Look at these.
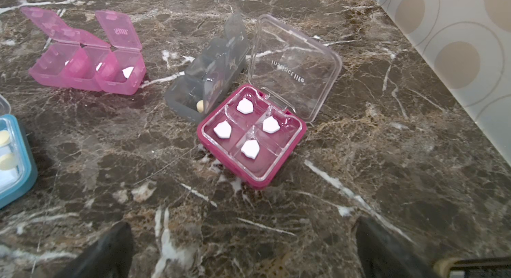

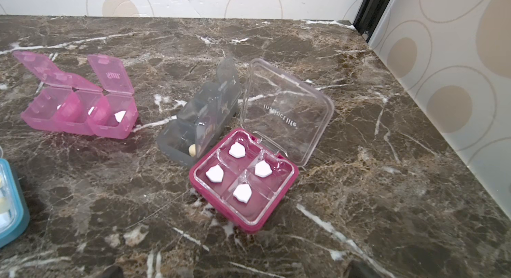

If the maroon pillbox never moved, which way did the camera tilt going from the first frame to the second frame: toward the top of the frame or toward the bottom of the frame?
toward the top of the frame
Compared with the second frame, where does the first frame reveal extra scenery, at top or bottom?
bottom
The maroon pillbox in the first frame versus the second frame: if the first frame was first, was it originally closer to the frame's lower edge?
no
